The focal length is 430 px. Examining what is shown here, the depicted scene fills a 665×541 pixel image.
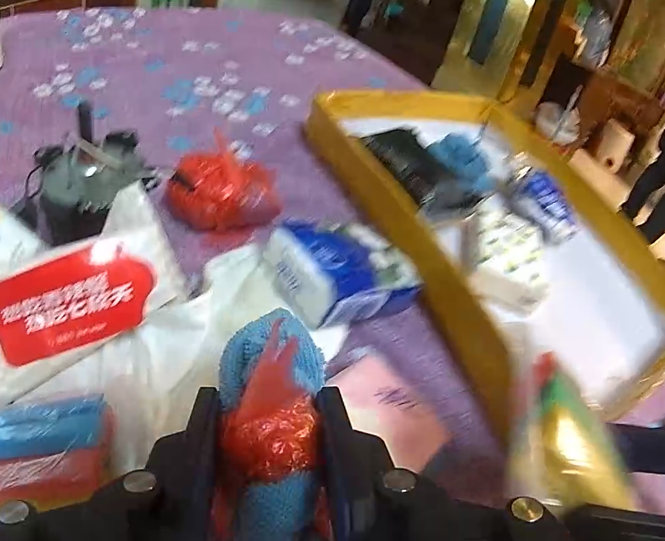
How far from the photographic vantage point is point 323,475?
9.7 centimetres

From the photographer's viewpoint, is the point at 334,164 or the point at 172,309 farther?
the point at 334,164

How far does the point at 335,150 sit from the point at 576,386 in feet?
0.80

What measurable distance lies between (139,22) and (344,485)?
0.66m

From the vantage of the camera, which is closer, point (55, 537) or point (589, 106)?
point (55, 537)

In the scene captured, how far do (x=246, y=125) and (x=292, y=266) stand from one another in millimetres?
201

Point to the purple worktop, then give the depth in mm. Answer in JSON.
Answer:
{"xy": [146, 57], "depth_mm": 430}

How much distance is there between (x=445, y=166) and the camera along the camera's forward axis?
28.7 cm

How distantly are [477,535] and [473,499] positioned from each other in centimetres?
12.6

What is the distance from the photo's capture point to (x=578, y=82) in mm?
2084

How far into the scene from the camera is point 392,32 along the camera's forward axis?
301.4cm

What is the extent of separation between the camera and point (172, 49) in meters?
0.46

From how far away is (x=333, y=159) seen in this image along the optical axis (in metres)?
0.32

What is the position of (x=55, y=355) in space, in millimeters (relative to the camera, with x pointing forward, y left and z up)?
(149, 116, -36)

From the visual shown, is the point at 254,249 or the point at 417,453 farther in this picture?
the point at 254,249

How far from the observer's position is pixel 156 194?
0.851ft

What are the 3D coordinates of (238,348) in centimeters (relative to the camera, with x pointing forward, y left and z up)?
(12.1, 2.7, -2.3)

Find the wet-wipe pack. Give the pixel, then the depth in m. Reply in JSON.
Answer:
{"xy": [49, 300], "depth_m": 0.144}

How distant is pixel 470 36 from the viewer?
1.94 metres
